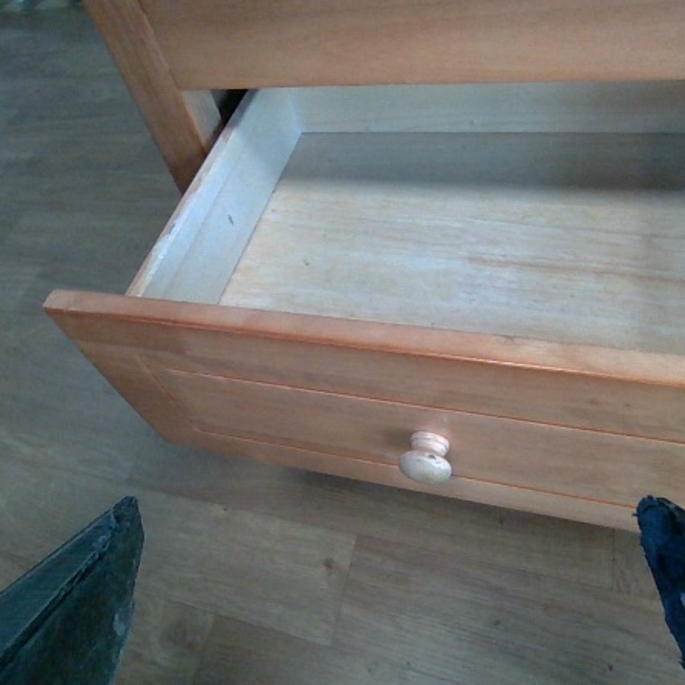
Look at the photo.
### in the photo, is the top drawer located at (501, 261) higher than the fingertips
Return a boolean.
True

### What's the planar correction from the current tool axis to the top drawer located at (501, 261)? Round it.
10 cm right; 6 cm down

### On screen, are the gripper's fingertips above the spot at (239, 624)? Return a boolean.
True

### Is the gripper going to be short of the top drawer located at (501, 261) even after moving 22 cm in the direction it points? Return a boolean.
True

